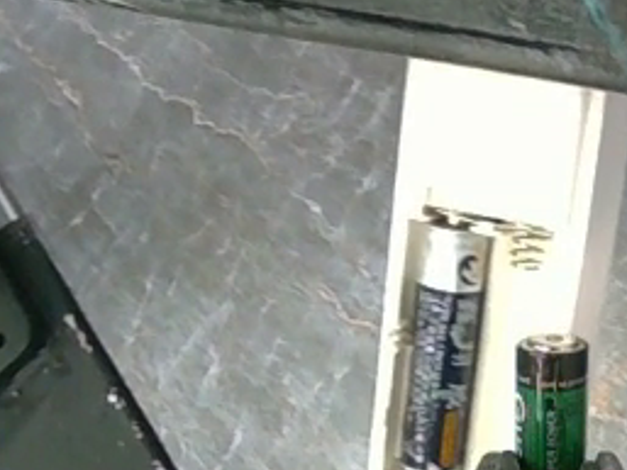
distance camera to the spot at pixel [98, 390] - 41 centimetres.
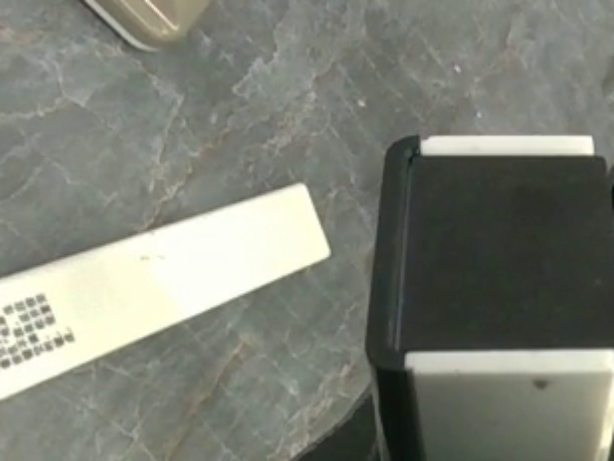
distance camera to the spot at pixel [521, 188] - 8 centimetres.
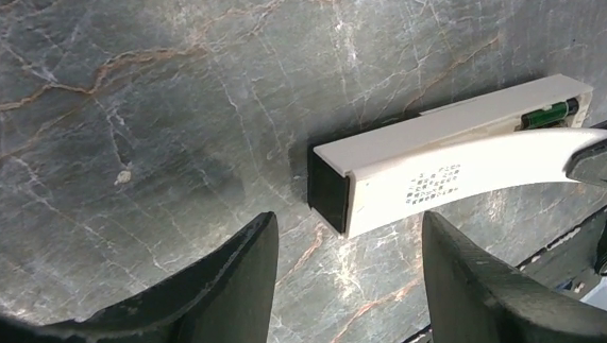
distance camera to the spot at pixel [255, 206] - 16 centimetres.
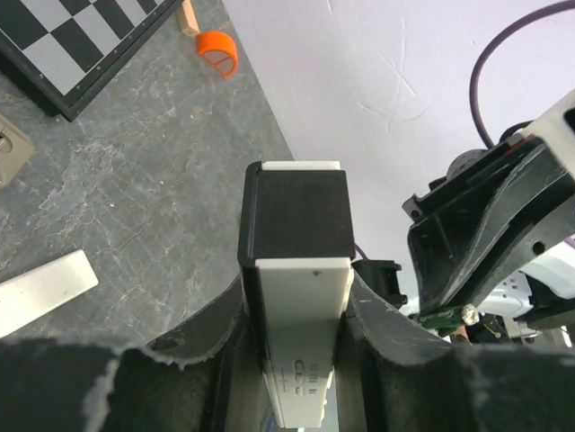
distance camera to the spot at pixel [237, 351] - 7 centimetres.
